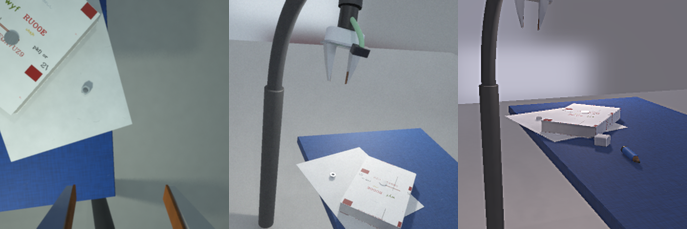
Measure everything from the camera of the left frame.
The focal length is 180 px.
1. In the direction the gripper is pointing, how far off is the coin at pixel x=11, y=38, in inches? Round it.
10in ahead.
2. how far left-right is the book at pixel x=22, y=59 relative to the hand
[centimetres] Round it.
Roughly 15cm left.
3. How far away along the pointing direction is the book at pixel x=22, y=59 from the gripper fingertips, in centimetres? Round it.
Around 26cm to go.
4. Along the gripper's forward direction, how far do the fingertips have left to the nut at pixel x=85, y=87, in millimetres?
The nut at pixel x=85, y=87 is 280mm ahead.
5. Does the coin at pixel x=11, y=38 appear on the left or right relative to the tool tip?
It's left for the coin at pixel x=11, y=38.
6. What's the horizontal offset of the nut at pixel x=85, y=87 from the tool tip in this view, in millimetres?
Looks like 46mm left.
